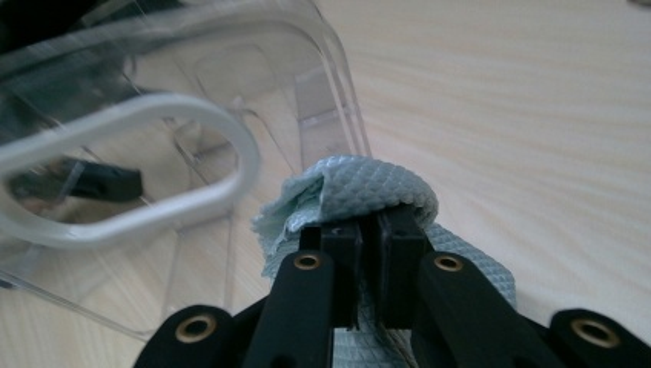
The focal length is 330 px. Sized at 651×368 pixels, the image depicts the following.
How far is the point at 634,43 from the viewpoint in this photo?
24.1cm

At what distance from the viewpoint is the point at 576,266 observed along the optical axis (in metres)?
0.156

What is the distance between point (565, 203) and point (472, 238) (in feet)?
0.175

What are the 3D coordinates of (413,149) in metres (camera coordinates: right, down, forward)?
(0.062, -0.025, 0.232)

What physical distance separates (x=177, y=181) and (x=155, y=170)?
36 mm

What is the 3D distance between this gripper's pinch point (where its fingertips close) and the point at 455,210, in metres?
0.104

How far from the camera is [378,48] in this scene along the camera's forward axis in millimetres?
336

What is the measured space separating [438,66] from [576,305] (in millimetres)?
212

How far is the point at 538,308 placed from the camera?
5.85 inches

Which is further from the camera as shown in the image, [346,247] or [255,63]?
[255,63]

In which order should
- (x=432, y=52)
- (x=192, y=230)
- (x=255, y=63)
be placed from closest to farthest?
(x=192, y=230) < (x=432, y=52) < (x=255, y=63)

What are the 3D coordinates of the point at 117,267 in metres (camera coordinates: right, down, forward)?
(-0.147, 0.059, 0.235)

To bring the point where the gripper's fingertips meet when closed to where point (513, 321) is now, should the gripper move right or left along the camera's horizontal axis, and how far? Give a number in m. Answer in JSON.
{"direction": "right", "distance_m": 0.021}

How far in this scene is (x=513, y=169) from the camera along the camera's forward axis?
19.9 centimetres

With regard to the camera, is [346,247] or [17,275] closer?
[346,247]

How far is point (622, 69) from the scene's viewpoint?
0.228 meters

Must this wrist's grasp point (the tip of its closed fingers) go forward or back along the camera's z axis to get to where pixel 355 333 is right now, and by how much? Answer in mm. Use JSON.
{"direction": "back", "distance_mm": 26}

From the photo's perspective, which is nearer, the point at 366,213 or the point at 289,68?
the point at 366,213

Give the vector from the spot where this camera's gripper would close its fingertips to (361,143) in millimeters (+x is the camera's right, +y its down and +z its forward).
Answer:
(19, -39, 137)

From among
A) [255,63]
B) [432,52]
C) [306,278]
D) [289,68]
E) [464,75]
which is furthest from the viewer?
[255,63]

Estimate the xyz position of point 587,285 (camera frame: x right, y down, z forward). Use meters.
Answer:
(0.119, 0.046, 0.149)

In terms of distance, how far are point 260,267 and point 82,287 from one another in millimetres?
135

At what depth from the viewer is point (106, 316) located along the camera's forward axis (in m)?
0.210

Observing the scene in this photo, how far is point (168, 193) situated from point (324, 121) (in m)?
0.142

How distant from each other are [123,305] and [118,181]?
8.7 centimetres

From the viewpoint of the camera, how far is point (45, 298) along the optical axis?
23.4cm

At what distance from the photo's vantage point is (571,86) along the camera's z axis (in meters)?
0.230
